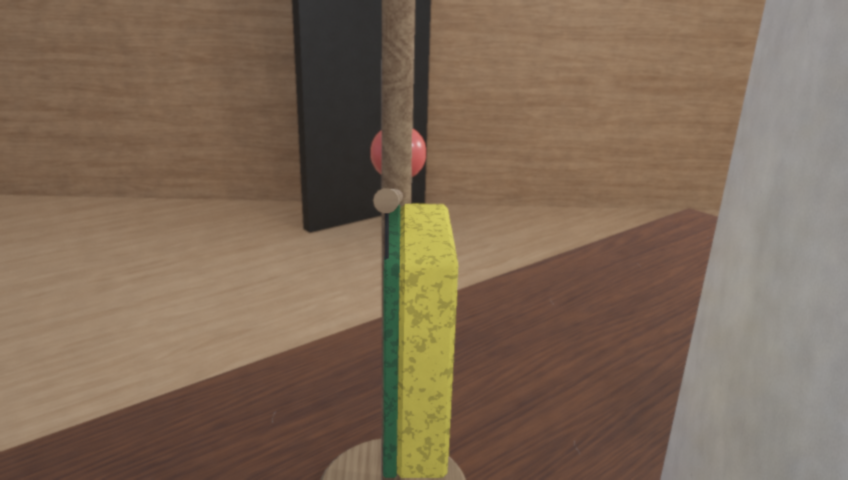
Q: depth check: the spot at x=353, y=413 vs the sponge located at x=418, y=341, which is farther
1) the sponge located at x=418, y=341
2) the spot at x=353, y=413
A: 2
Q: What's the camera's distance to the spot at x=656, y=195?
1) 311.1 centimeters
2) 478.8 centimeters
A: 1
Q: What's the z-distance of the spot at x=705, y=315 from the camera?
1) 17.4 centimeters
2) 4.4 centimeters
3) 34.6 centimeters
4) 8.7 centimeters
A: 3
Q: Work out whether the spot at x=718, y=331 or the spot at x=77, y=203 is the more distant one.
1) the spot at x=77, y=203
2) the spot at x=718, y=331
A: 1
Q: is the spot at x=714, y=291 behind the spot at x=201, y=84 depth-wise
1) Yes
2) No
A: 2
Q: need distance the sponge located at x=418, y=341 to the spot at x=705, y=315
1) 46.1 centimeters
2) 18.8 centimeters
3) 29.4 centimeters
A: 2
